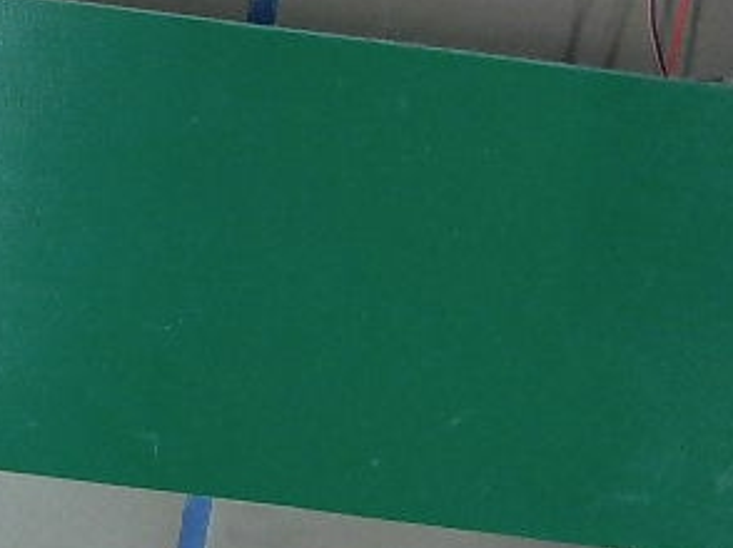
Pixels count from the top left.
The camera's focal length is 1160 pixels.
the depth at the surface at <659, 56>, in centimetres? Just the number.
43.6
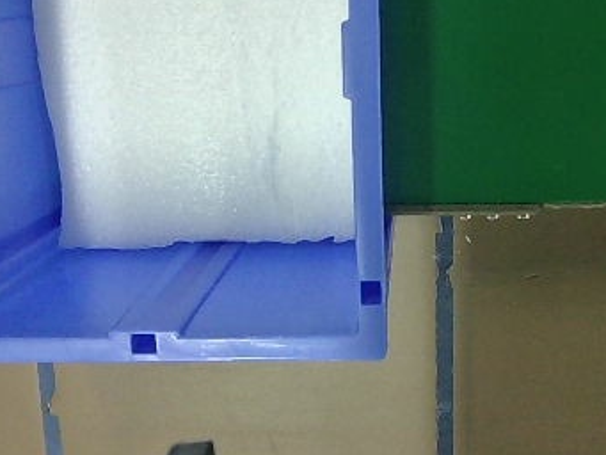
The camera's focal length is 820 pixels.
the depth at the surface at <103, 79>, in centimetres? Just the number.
43.4
